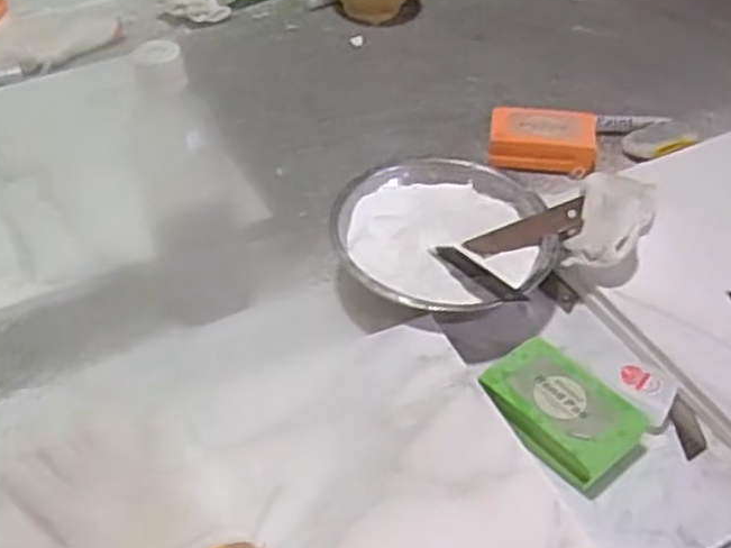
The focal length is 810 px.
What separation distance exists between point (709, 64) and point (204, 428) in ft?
2.258

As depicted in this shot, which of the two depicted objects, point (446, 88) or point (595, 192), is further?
point (446, 88)

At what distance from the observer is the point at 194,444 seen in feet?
1.552

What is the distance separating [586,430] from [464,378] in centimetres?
8.2

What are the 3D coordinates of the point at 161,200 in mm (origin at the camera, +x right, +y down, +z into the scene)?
(-167, -60, 653)

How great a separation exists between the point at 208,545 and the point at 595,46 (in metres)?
0.730

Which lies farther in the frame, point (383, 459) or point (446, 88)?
point (446, 88)

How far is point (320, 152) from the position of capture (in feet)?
2.496

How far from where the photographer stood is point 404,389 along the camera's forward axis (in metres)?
0.521

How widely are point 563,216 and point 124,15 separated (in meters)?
0.582

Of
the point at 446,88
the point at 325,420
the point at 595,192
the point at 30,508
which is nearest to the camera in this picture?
the point at 30,508

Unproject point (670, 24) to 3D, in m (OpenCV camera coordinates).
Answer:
(0.347, -0.284, 0.947)

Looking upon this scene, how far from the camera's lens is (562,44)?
91.3 cm

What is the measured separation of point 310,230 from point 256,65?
0.289m

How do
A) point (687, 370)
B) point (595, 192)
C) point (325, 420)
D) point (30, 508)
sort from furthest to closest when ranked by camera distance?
1. point (595, 192)
2. point (687, 370)
3. point (325, 420)
4. point (30, 508)

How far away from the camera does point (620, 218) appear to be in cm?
59.8

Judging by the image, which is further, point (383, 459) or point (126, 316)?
point (126, 316)

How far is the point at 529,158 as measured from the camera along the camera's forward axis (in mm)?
729

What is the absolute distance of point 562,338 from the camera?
60.3 centimetres

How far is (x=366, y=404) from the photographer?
0.511 meters

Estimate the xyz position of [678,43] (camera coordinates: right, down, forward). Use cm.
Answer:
(34.5, -25.4, 91.6)

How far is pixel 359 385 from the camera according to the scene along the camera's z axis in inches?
20.70

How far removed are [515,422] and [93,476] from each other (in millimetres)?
259
